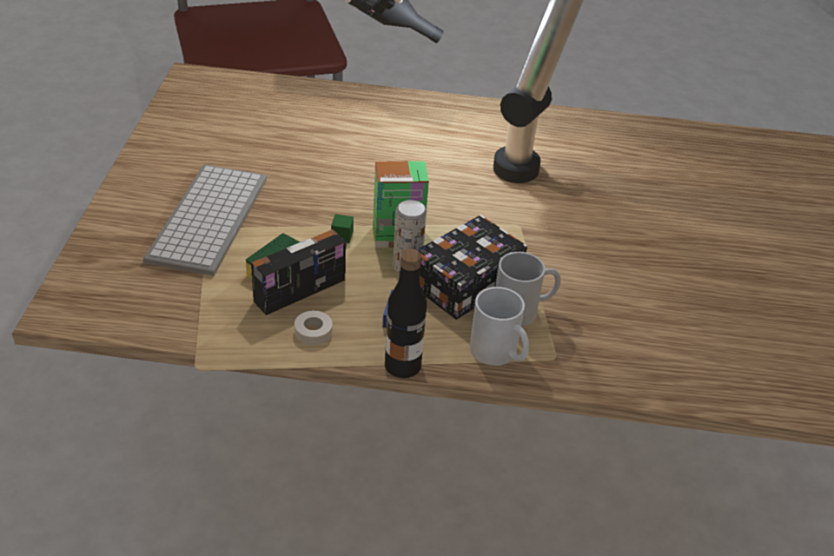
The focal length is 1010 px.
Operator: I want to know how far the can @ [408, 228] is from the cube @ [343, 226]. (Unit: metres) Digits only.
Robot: 0.16
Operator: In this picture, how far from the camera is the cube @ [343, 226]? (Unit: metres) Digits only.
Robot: 1.85
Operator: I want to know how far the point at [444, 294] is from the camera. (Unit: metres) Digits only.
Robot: 1.72
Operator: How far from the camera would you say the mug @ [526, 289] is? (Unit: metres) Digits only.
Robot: 1.67
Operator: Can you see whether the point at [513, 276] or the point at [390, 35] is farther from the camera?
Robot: point at [390, 35]
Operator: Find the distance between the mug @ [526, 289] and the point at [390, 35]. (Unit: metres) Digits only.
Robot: 2.46
